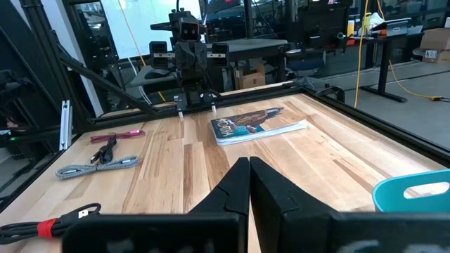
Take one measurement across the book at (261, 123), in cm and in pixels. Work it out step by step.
Actual span ≈ 23.2 cm
Opposite edges: (214, 133), (301, 116)
Span in pixels = √((301 − 214)² + (133 − 116)²) = 89 px
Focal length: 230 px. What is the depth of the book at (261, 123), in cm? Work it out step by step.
Depth = focal length × actual span ÷ span in pixels = 230 × 23.2 ÷ 89 = 60.0 cm
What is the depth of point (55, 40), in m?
0.609
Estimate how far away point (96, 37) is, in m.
3.201
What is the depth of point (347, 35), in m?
2.249
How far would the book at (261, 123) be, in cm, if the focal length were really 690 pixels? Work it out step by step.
Depth = focal length × actual span ÷ span in pixels = 690 × 23.2 ÷ 89 = 179.9 cm
